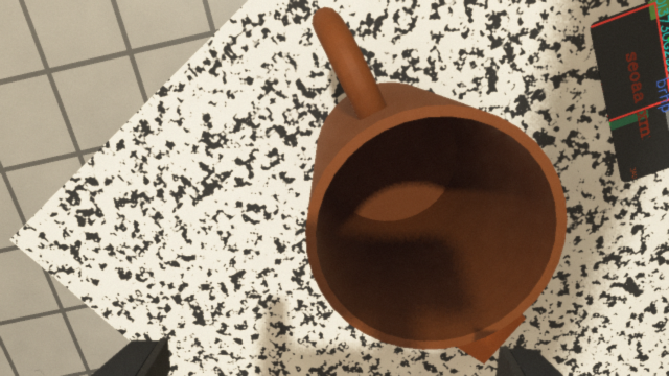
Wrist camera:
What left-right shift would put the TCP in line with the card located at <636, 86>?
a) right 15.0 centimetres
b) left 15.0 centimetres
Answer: a) right 15.0 centimetres
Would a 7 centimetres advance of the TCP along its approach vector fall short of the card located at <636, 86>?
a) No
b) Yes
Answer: b) Yes
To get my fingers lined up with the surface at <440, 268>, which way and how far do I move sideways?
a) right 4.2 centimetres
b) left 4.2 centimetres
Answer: a) right 4.2 centimetres
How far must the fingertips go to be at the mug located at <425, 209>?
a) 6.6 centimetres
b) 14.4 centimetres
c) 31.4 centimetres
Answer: b) 14.4 centimetres
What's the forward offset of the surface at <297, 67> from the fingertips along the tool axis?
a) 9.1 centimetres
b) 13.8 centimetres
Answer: b) 13.8 centimetres
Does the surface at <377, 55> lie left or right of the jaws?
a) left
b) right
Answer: b) right
